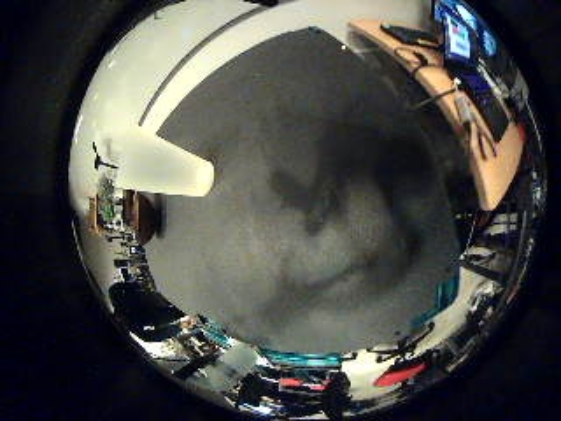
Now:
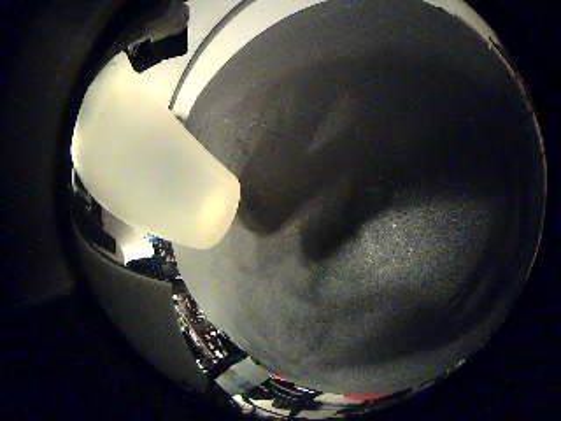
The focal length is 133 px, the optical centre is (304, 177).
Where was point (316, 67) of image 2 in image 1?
[215, 127]
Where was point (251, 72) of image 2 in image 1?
[189, 127]
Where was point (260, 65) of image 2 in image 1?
[193, 122]
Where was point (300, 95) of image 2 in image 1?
[209, 143]
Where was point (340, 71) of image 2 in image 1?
[222, 129]
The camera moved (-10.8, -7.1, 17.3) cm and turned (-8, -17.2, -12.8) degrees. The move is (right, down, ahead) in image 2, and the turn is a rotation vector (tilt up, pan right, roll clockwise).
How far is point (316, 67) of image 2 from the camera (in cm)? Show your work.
In image 1: (215, 127)
Lens distortion: too large to triangulate
Depth by eye: about 12.4 cm
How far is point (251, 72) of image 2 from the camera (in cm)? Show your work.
In image 1: (189, 127)
Lens distortion: too large to triangulate
Depth by eye: about 20.1 cm
